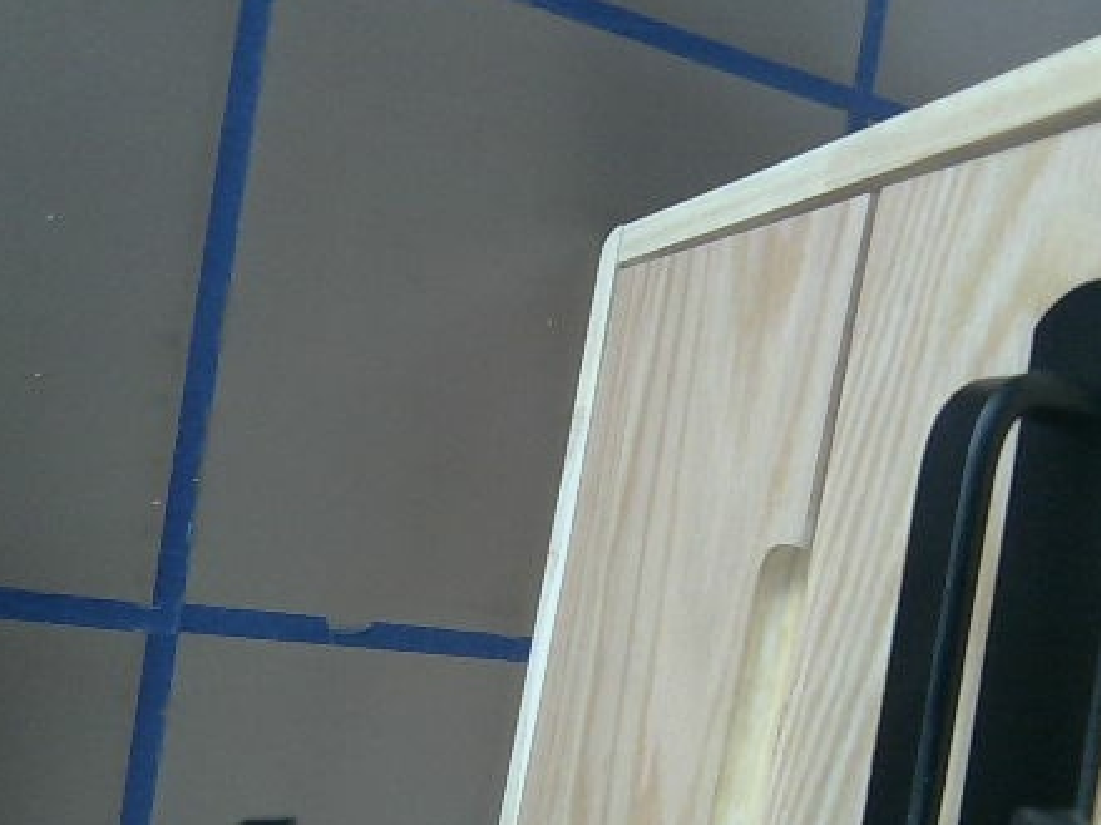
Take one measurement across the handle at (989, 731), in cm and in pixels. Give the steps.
Actual size ≈ 3.6 cm
Endpoints: (882, 714), (1097, 749)
Size in the image = √((1097 − 882)² + (749 − 714)²) = 218 px
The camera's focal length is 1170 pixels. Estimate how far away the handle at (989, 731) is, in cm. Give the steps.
Depth = focal length × actual size ÷ size in the image = 1170 × 3.6 ÷ 218 = 19.3 cm
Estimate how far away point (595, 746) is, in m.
0.384
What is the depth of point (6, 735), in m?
0.376
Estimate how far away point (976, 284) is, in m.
0.251
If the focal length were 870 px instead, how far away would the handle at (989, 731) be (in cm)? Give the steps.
Depth = focal length × actual size ÷ size in the image = 870 × 3.6 ÷ 218 = 14.4 cm
